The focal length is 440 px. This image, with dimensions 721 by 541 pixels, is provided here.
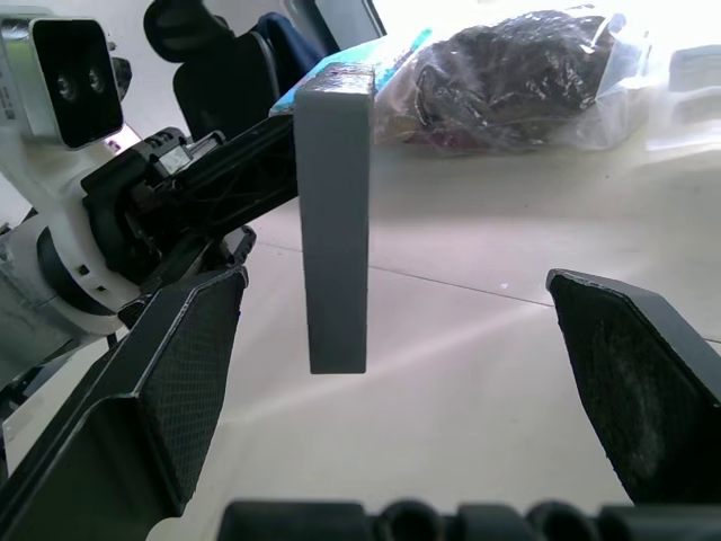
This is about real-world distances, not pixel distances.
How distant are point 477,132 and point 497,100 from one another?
38mm

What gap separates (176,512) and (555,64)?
403mm

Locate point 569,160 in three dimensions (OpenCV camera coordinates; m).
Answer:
(0.180, -0.090, 0.375)

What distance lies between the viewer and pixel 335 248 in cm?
9.5

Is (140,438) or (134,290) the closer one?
(140,438)

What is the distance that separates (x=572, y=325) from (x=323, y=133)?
6.4cm

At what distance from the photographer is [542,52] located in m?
0.362

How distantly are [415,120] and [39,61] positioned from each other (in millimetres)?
377

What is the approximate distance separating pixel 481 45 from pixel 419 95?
0.242ft

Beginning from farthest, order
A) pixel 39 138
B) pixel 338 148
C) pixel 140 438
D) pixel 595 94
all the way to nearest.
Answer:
pixel 595 94 → pixel 39 138 → pixel 338 148 → pixel 140 438

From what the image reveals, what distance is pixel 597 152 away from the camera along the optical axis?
0.361m

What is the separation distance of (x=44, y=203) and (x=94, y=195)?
0.016 meters

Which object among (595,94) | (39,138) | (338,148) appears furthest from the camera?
(595,94)

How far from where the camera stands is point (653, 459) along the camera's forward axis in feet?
0.213

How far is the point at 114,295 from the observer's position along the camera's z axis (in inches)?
6.56

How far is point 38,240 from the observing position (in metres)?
0.162

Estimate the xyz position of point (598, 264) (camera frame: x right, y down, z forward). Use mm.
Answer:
(159, -1, 292)

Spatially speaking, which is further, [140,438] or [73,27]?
[73,27]

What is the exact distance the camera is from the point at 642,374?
0.068 metres

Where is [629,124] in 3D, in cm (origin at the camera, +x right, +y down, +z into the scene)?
(22.1, -11.6, 35.6)

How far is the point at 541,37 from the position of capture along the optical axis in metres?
0.363

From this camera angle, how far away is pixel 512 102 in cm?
39.0
